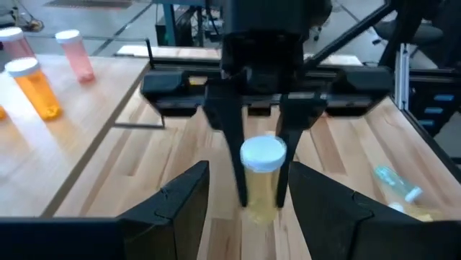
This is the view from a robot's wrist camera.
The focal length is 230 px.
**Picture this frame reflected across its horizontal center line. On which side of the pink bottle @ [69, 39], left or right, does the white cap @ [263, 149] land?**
Right.

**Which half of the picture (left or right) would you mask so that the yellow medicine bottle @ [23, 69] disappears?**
Left.

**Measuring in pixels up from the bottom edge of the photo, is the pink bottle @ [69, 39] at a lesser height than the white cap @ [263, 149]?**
No.

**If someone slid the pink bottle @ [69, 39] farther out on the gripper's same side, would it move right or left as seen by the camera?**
Left.

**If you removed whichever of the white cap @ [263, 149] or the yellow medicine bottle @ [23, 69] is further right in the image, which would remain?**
The yellow medicine bottle.

